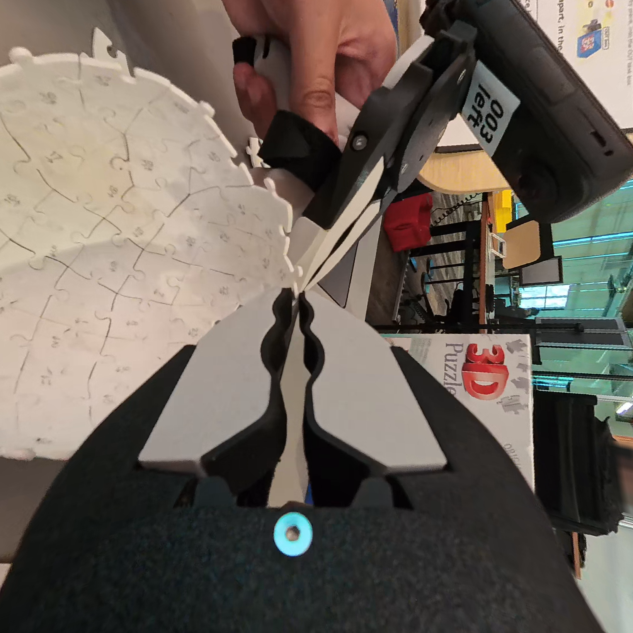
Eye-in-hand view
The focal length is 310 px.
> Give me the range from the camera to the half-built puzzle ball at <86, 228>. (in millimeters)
Estimated at 141 millimeters.
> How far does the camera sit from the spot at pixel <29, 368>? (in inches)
The depth is 4 inches.
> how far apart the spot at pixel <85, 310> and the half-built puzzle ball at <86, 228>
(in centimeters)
Roughly 4 centimeters.
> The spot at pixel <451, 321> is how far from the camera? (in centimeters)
The depth is 260 centimeters.
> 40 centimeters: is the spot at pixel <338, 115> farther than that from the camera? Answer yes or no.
no
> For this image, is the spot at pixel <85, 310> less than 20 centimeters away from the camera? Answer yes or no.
yes
